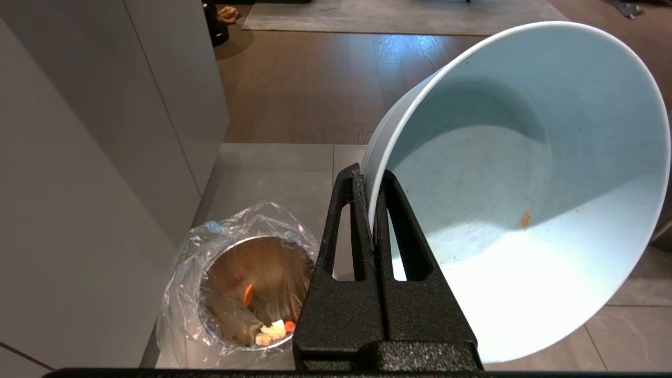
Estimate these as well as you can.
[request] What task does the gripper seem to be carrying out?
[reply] Emptying food scraps into a bin
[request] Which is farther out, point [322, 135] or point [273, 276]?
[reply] Of point [322, 135] and point [273, 276], the one sitting further away is point [322, 135].
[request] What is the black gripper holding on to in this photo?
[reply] The black gripper is holding the rim of a pale, round dish.
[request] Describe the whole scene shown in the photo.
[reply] A black gripper holds a pale dish with a small orange scrap left on it. Below it, a round bin lined with a clear plastic bag holds some orange and pale scraps. The floor is grey tile in front and brown wood further back, with a plain light panel on the left.
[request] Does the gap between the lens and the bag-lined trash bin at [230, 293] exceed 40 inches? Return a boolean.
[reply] false
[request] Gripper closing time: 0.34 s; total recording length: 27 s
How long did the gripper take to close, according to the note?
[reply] 0.34 s
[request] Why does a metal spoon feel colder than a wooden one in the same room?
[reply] Metal conducts heat away from your hand faster than wood does.
